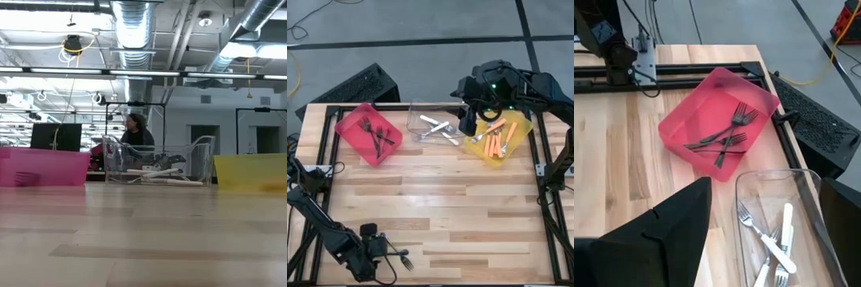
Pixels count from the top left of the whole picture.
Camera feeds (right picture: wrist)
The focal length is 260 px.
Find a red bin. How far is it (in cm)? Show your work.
Position in the image: (722, 120)
Edges: (685, 98), (752, 143)
Span in pixels = sqrt((752 - 685)^2 + (143 - 98)^2) = 81 px
Real span: about 19.0 cm
Depth = focal length * real span / span in pixels = 260 * 19.0 / 81 = 61.0 cm
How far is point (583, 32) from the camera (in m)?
0.496
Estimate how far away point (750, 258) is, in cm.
49.1
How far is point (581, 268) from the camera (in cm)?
3.5
